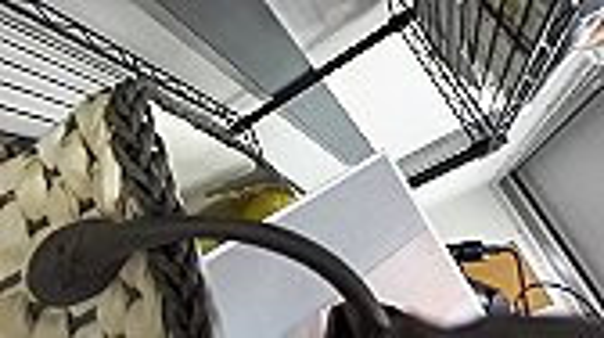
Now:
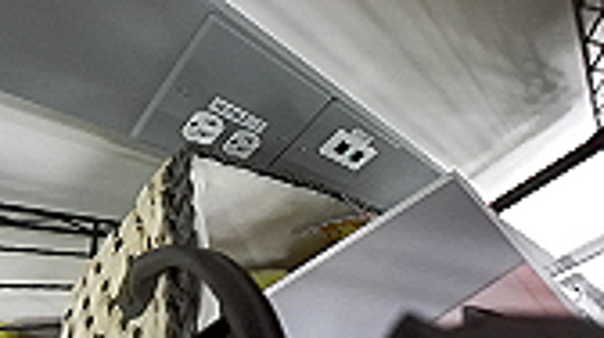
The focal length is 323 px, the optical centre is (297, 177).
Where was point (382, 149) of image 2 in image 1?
out of view
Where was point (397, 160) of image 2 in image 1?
out of view
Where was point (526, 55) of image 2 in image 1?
out of view
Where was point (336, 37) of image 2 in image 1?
out of view
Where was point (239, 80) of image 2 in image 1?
out of view
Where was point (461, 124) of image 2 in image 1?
out of view
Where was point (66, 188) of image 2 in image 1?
out of view
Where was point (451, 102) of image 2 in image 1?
out of view
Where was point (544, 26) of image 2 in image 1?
out of view
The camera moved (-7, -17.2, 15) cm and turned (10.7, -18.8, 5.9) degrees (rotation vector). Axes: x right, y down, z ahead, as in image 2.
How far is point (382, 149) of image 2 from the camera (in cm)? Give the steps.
Match in image 1: out of view, so can't triangulate
Estimated depth ≈ 37.5 cm
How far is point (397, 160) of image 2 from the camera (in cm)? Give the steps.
Match in image 1: out of view, so can't triangulate
Estimated depth ≈ 40.0 cm
